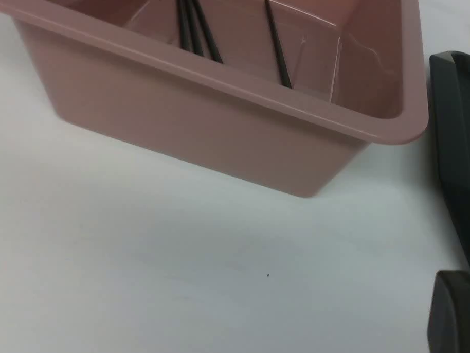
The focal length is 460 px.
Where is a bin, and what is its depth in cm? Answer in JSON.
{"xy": [223, 116], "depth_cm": 25.7}
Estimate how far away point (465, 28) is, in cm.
58.1
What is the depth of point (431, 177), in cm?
37.8
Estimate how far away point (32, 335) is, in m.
0.21
